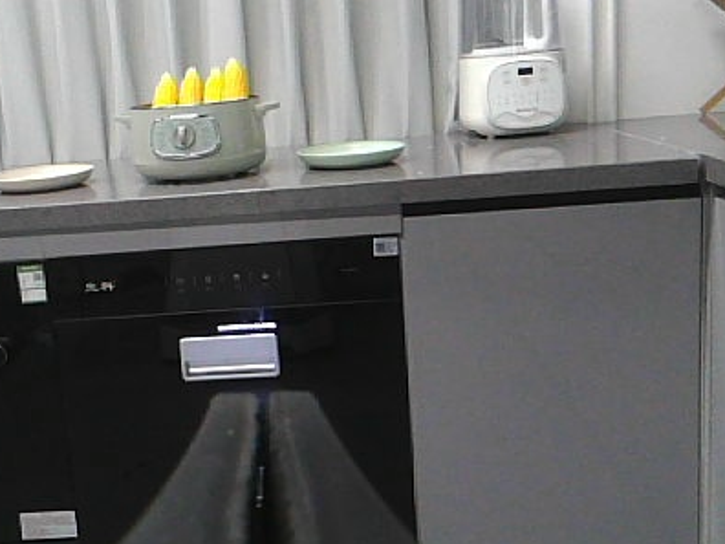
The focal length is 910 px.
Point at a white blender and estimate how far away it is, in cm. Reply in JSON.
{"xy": [511, 87], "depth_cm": 181.0}
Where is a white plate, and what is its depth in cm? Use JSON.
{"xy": [39, 178], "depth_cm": 161.7}
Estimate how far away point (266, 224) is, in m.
1.475
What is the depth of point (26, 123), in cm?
211.0
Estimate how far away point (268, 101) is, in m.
2.070
